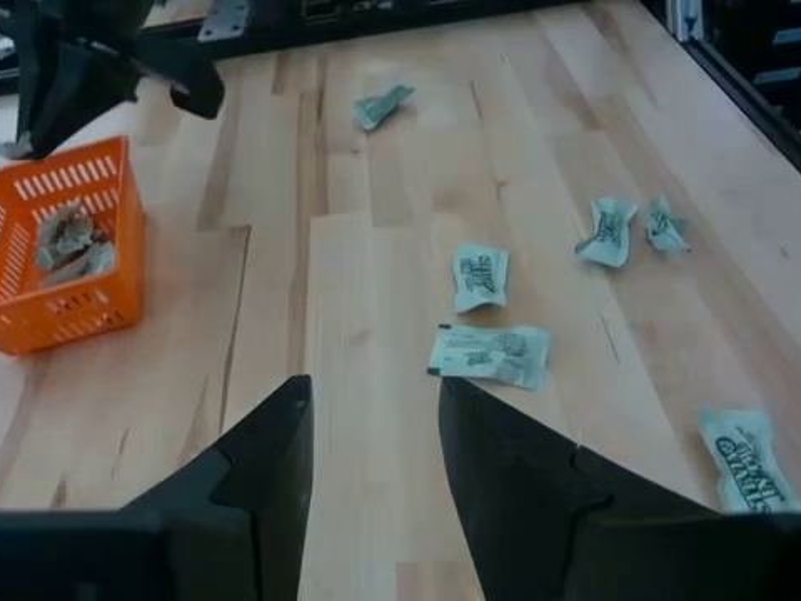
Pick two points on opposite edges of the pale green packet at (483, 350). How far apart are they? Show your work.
Physical span ≈ 5.8 cm
Edges: (433, 342), (546, 360)
Apparent span = √((546 − 433)² + (360 − 342)²) = 114 px
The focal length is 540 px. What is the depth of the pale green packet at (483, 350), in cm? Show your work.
Depth = focal length × physical span / apparent span = 540 × 5.8 / 114 = 27.5 cm
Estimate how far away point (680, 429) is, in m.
0.25
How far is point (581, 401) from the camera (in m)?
0.27
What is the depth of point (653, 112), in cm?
40.4
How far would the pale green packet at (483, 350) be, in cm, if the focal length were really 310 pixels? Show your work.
Depth = focal length × physical span / apparent span = 310 × 5.8 / 114 = 15.8 cm
